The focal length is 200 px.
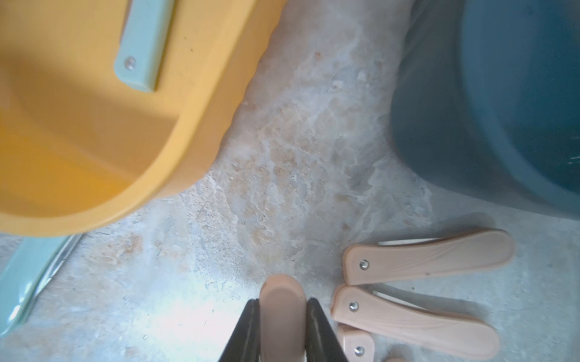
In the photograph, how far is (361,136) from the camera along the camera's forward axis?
0.425 feet

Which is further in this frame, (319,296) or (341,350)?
(319,296)

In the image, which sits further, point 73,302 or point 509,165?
point 73,302

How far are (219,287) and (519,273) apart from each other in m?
0.19

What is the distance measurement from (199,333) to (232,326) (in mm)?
22

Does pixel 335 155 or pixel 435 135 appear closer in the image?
pixel 435 135

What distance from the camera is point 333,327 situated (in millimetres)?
130

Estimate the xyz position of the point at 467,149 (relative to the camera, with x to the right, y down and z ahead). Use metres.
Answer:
(0.063, -0.013, 0.069)

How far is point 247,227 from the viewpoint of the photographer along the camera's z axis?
0.13 meters

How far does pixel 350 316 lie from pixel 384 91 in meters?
0.13

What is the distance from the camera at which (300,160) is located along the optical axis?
130mm

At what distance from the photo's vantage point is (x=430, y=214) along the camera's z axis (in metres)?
0.13

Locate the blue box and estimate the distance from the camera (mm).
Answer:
(439, 141), 82 mm

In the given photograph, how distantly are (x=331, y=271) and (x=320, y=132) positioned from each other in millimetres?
83

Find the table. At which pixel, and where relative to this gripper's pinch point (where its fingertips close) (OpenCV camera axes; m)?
[314, 141], offset (0.020, -0.080, 0.034)

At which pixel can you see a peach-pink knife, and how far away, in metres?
[282, 286], 0.089 metres

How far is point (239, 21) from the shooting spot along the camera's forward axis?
61 millimetres

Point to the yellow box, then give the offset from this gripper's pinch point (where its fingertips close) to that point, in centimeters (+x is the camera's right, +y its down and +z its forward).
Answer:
[201,125], offset (-2.6, -6.9, -3.2)

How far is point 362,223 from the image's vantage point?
0.13 metres

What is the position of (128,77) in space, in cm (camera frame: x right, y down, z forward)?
(-8.6, -5.9, 11.4)

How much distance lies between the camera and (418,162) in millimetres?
110
